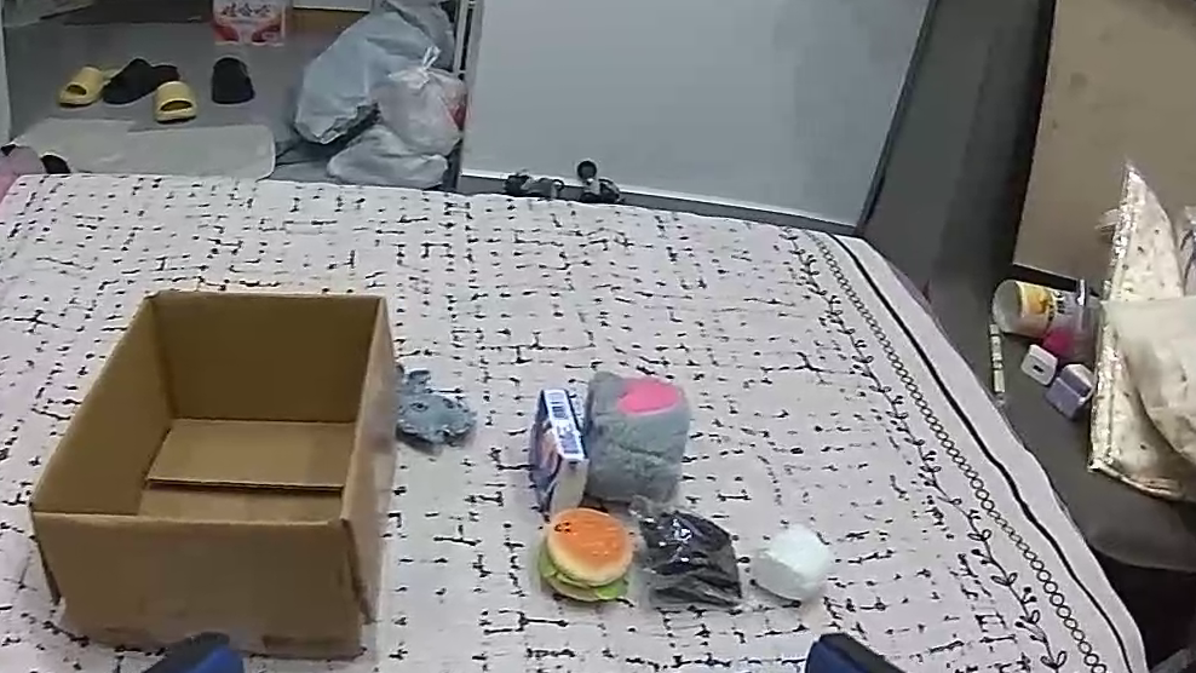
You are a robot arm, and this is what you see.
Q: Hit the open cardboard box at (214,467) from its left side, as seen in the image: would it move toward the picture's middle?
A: Yes.
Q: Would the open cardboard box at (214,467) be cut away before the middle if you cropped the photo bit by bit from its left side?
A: Yes.
